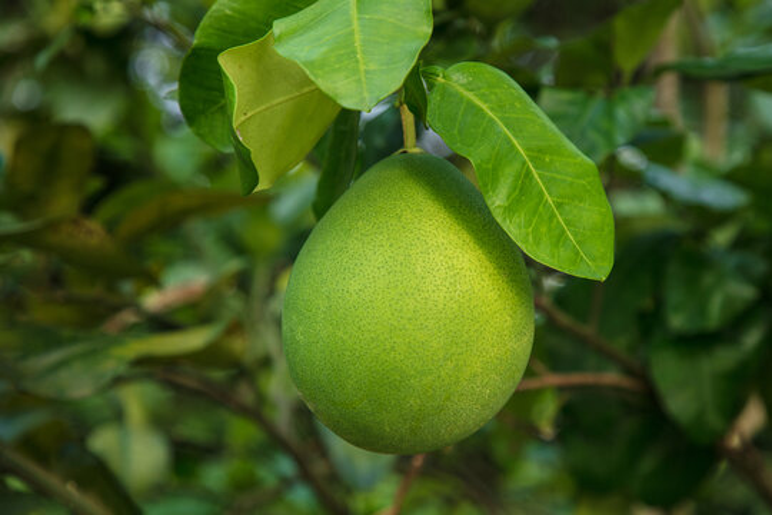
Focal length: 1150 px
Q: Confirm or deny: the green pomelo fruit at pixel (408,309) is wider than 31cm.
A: no
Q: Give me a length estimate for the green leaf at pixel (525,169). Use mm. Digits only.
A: 134
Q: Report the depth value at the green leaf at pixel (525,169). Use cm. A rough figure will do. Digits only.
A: 59
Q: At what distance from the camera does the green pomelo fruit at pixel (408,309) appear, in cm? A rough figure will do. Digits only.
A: 59
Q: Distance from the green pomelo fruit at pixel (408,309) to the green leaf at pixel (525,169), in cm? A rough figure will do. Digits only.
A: 9
